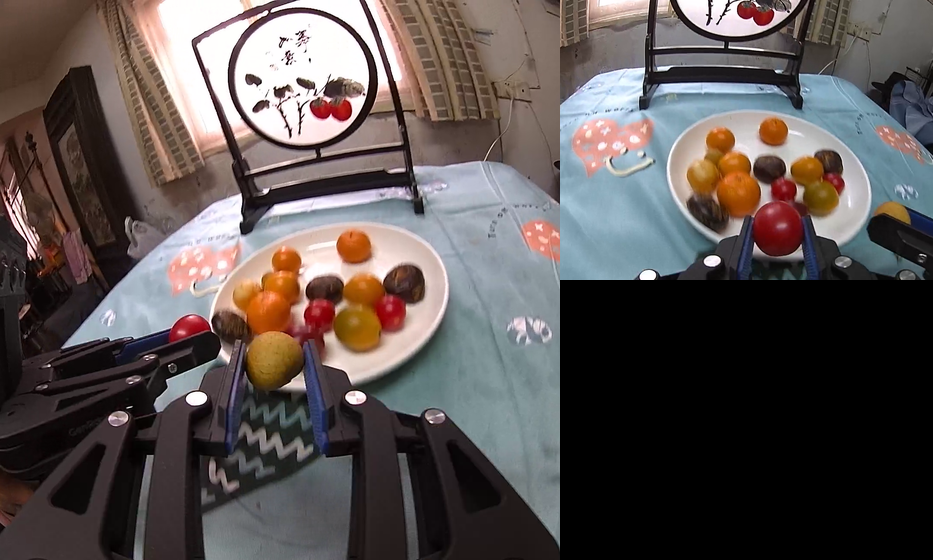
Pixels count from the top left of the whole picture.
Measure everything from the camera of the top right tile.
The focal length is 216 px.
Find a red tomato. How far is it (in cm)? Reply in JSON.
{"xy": [778, 233], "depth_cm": 10.4}
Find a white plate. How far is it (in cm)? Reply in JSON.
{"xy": [857, 168], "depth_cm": 29.6}
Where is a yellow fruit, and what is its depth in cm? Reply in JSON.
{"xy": [892, 212], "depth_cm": 11.6}
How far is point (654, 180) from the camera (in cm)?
24.0
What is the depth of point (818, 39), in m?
0.874
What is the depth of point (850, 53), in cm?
111.9
